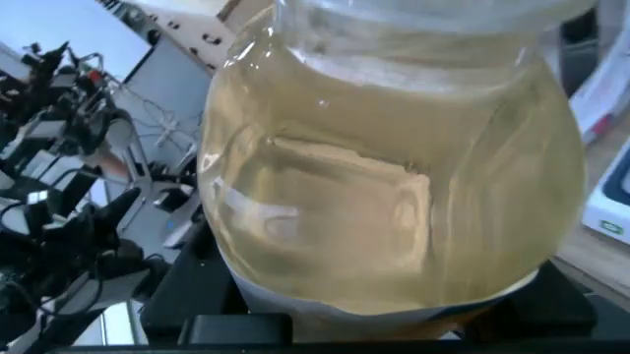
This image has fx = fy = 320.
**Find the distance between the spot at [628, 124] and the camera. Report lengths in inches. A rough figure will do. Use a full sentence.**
The estimated depth of the spot at [628, 124] from the camera is 16in.

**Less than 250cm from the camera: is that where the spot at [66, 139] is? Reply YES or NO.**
YES

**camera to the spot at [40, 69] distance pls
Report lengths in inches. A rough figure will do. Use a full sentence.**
The estimated depth of the spot at [40, 69] from the camera is 52in.

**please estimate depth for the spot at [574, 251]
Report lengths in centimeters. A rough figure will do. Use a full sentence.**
The z-distance from the camera to the spot at [574, 251] is 36cm.

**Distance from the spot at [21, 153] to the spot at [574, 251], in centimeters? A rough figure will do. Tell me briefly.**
Straight-line distance, the spot at [574, 251] to the spot at [21, 153]: 151cm.

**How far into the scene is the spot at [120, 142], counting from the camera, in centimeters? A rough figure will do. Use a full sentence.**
The range from the camera to the spot at [120, 142] is 151cm.

